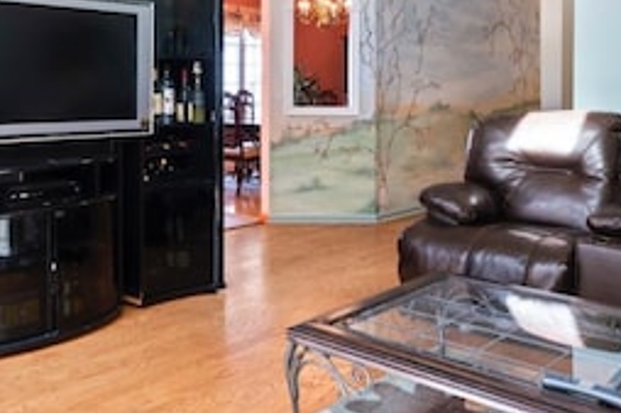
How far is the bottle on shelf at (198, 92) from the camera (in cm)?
425.8
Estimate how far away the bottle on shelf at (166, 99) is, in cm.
415.2
